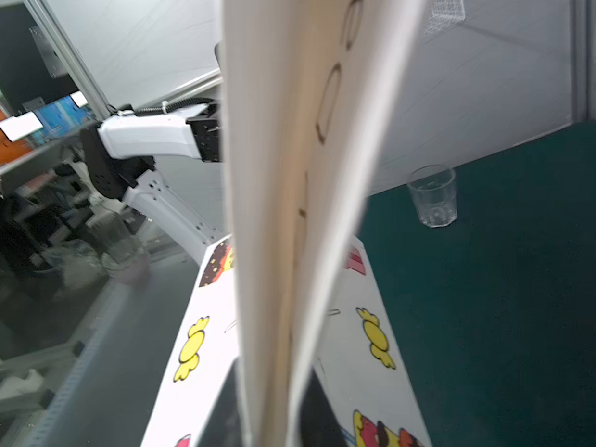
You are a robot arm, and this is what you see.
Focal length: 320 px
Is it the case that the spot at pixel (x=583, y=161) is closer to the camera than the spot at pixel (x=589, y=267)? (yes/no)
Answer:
no
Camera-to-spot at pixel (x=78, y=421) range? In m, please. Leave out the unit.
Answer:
0.602
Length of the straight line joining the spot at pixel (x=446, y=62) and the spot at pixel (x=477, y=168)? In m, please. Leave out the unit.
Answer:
0.232
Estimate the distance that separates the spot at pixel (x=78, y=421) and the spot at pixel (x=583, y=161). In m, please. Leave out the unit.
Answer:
1.065
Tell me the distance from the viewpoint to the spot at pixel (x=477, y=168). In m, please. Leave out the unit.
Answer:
0.773
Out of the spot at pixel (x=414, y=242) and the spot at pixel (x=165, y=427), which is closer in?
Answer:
spot at pixel (x=165, y=427)
